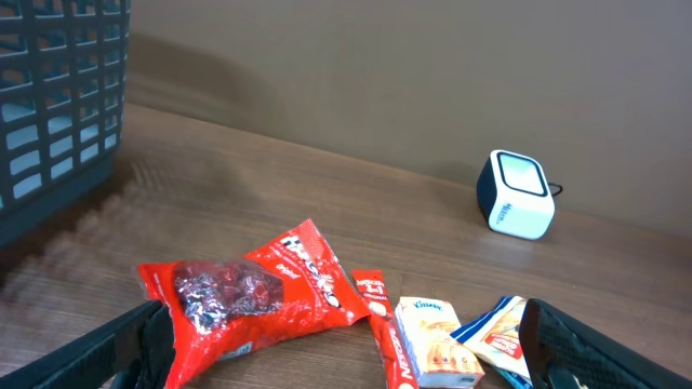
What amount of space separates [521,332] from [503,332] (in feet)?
0.751

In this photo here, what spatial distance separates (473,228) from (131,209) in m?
0.435

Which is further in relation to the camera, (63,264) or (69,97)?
(69,97)

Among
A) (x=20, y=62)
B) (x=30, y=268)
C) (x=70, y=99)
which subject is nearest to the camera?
(x=20, y=62)

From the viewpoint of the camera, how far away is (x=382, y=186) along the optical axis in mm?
555

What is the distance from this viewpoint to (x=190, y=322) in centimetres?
23.5

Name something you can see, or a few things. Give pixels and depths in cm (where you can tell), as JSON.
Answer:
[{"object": "small tissue pack", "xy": [434, 340], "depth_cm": 28.3}, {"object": "red candy bag", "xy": [260, 292], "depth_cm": 26.8}, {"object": "dark grey mesh basket", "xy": [54, 97]}, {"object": "red stick pack", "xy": [385, 331], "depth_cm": 29.3}]

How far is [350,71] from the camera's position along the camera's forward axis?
566 millimetres

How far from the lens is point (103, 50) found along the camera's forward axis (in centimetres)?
33.9

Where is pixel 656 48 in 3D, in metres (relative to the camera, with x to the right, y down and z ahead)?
(0.462, -0.219, 0.518)

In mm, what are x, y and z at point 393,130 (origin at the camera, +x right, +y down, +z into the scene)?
(80, -113, 611)

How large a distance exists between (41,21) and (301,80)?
35.8 cm

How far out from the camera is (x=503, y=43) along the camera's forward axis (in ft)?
1.738

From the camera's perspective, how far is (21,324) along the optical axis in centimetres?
24.2

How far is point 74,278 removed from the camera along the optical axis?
0.282 m

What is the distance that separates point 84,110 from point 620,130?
757 millimetres

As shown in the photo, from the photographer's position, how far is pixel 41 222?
0.324 m

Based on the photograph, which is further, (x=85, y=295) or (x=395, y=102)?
(x=395, y=102)
